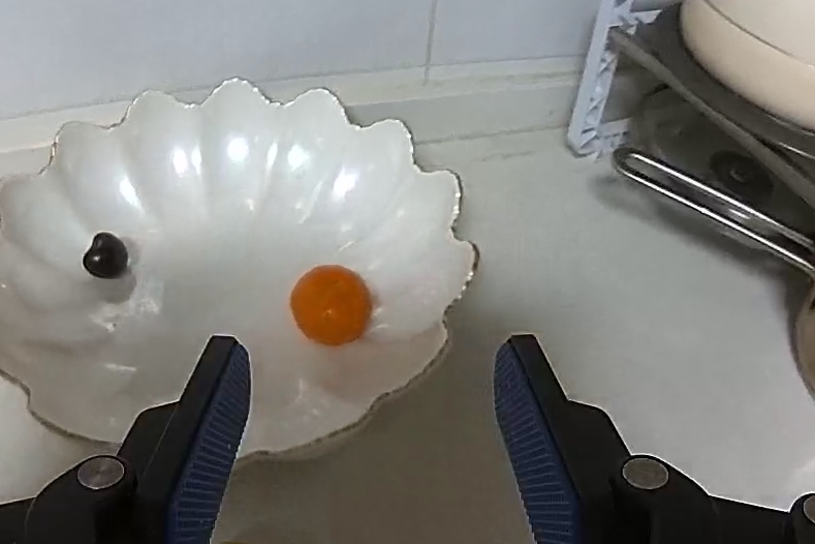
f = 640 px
If an object at the centre and the single dark berry were listed from right to left, would the single dark berry be listed after or before the centre object?
after
Would the claim 'the single dark berry sits to the left of the small round orange fruit near [330, 304] from the camera's view' be accurate?
yes
